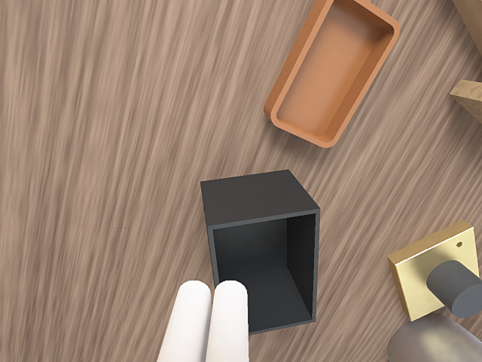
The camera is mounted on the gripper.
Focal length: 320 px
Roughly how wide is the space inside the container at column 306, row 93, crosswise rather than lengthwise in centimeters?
3.6
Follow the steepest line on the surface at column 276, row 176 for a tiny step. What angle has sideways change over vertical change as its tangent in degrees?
0
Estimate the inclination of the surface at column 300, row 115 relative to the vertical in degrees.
90
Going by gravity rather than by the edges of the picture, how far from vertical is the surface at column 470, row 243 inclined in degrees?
90
